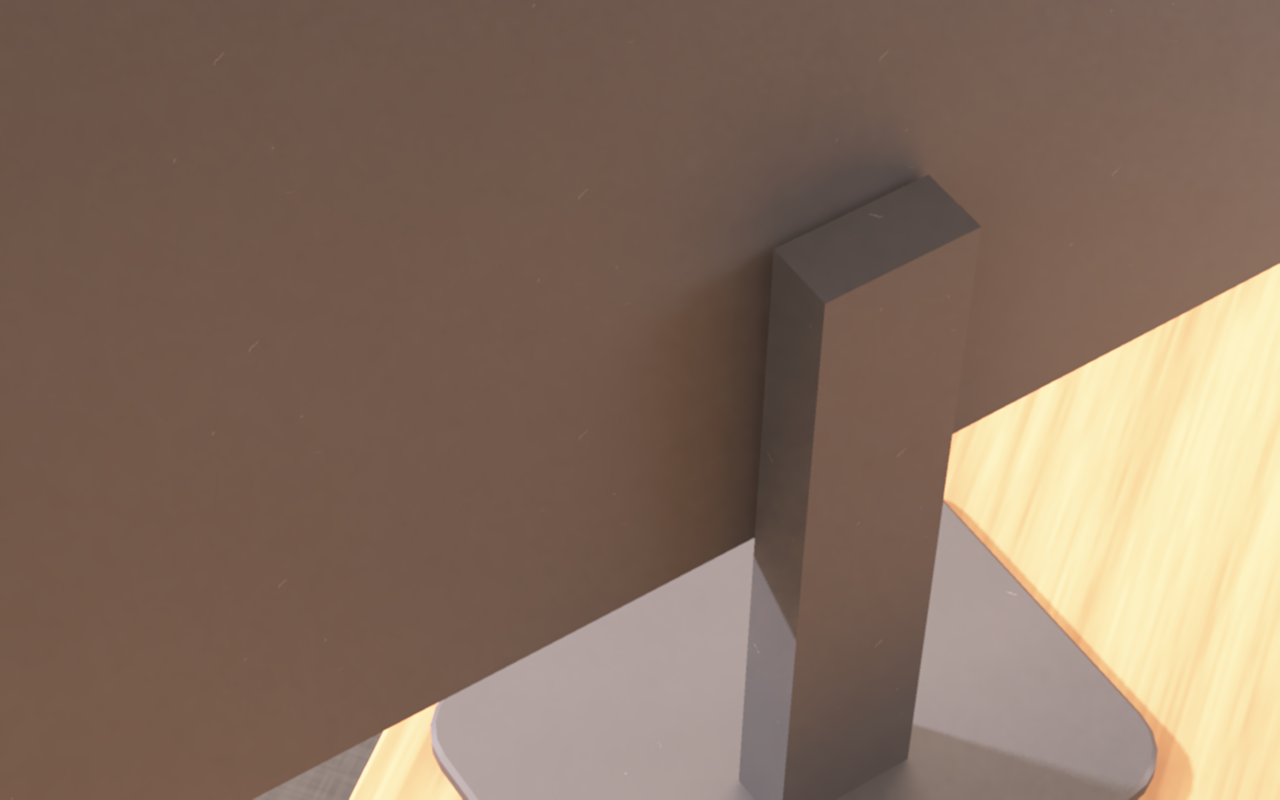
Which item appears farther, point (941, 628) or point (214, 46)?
point (941, 628)

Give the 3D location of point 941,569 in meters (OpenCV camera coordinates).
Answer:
(0.111, 0.063, 1.153)

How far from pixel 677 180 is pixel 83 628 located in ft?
0.65

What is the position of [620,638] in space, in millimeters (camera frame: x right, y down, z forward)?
(-7, 86, 1130)

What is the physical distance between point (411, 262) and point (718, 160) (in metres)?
0.10

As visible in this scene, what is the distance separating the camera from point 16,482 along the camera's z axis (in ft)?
2.52

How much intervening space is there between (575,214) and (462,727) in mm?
327

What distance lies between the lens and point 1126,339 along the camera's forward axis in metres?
1.04

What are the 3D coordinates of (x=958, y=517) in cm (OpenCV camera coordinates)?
(11.9, 4.4, 117.0)

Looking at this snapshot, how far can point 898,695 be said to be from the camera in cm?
106.1

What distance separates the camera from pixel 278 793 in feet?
6.06

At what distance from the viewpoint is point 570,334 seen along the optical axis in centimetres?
86.0

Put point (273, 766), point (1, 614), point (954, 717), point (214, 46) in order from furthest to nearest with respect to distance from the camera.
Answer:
point (954, 717) > point (273, 766) > point (1, 614) > point (214, 46)

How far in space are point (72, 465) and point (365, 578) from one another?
0.13m

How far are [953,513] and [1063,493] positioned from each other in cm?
4.9

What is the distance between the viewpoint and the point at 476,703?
1111mm

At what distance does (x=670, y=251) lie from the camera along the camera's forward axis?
86.1 cm

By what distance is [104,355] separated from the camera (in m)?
0.76

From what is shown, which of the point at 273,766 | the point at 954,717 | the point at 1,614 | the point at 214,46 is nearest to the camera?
the point at 214,46

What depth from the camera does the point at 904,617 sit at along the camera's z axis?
1.02 meters

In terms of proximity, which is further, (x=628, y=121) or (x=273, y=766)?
(x=273, y=766)

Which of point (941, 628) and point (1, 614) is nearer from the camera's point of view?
point (1, 614)

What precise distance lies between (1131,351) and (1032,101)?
13.35 inches
